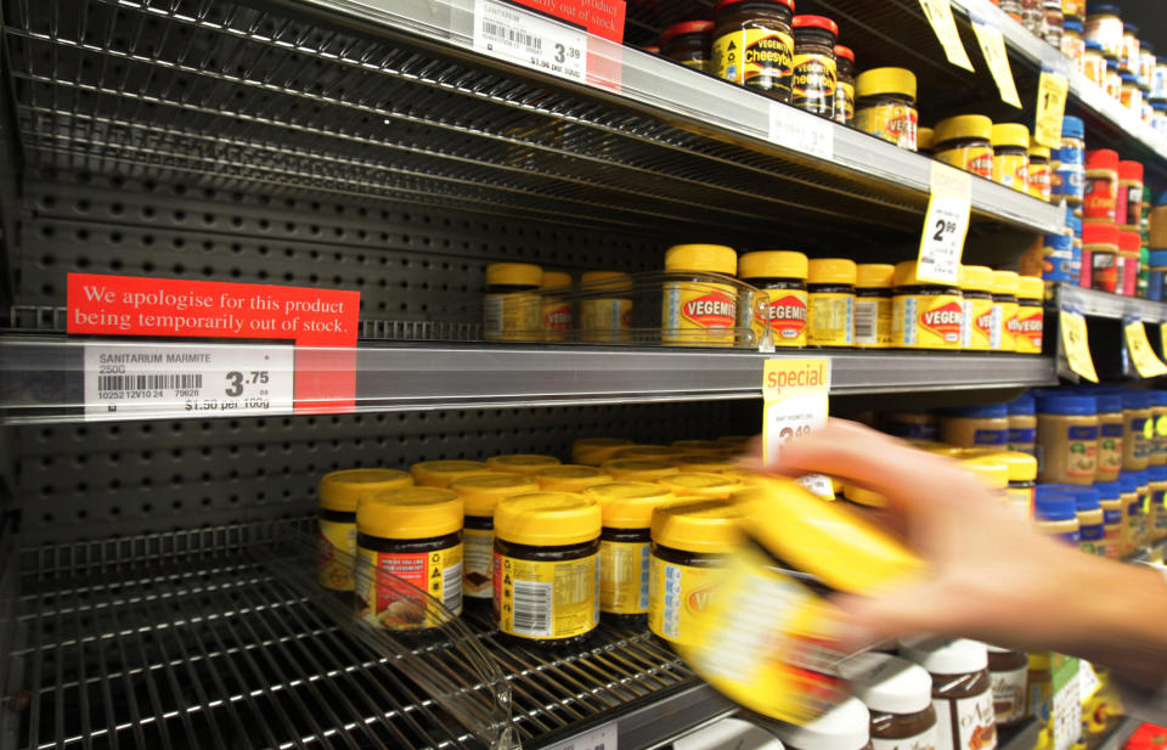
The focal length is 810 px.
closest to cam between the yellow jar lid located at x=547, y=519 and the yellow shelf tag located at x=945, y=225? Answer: yellow jar lid
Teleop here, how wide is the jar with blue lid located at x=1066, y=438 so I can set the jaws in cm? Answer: 7.9
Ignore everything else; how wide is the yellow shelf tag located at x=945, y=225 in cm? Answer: 4.0
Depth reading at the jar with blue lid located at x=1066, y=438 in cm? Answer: 107.2
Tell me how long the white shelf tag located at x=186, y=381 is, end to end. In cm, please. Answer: 9.7
